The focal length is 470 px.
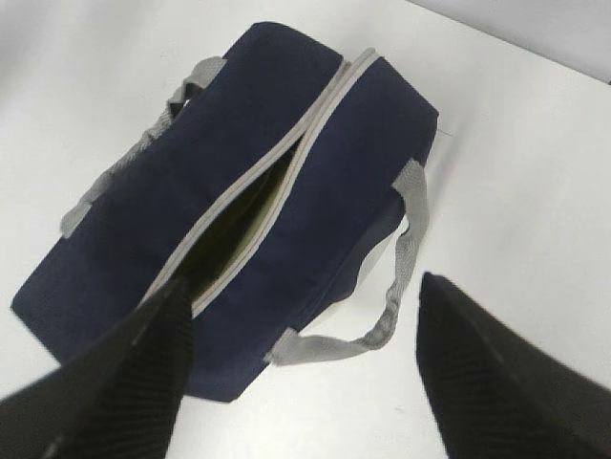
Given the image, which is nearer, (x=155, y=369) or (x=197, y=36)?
(x=155, y=369)

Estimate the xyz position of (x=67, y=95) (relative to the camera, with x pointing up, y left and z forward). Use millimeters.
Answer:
(116, 240, 471)

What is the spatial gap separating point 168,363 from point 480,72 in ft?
1.35

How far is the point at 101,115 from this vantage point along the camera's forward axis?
463 millimetres

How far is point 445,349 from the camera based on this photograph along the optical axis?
0.326 ft

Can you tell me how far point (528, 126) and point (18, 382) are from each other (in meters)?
0.51

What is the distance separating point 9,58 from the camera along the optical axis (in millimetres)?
485

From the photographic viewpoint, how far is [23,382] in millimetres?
428

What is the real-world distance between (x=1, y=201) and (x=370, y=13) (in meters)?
0.40

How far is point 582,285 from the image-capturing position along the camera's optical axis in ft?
1.29

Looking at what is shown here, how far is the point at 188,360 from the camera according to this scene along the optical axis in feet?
0.38

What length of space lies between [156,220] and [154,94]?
1.016ft

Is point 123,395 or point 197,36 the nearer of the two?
point 123,395

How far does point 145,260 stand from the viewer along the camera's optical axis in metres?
0.18

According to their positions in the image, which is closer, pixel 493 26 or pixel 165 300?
pixel 165 300

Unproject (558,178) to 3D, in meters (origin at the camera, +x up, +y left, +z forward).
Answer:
(0.029, -0.216, 0.408)

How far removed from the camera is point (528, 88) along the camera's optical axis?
0.42 meters
